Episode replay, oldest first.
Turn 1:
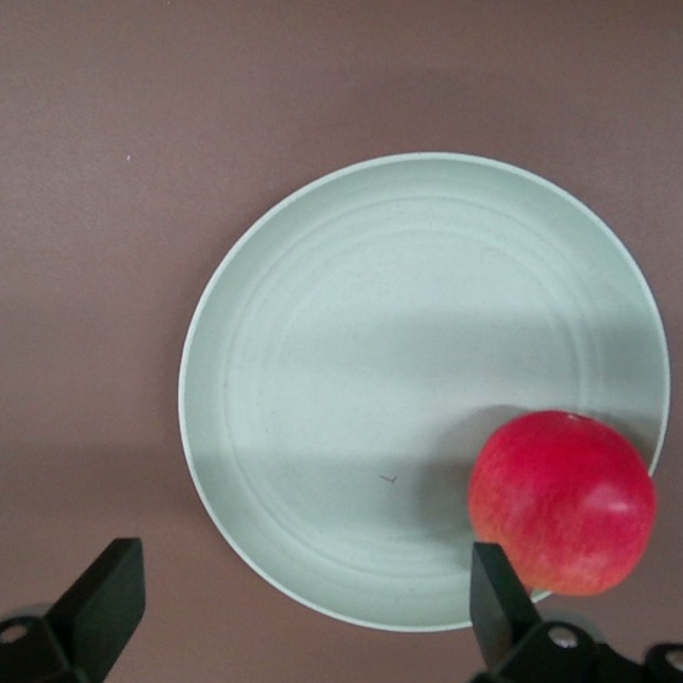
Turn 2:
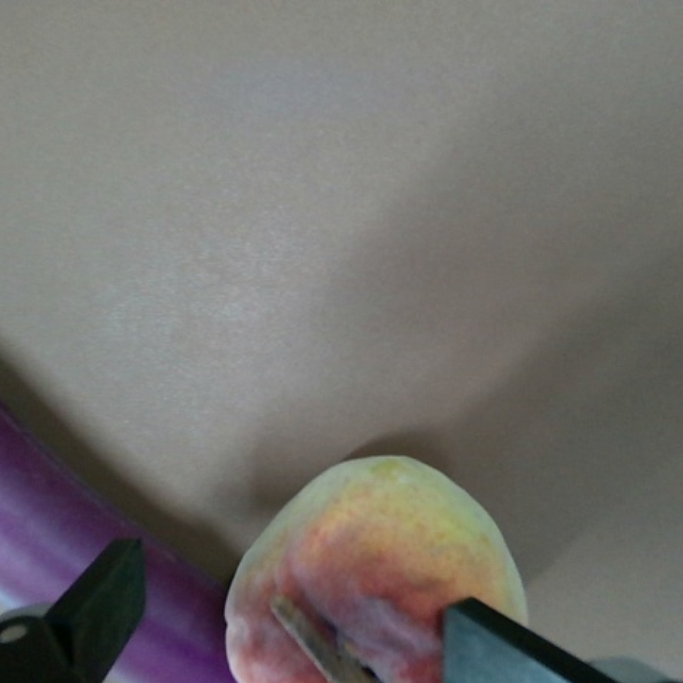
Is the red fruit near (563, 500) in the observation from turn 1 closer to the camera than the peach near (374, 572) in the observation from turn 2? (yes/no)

no

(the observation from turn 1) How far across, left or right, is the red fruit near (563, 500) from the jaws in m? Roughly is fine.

right: 0.10

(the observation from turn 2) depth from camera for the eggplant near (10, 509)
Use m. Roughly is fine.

0.17

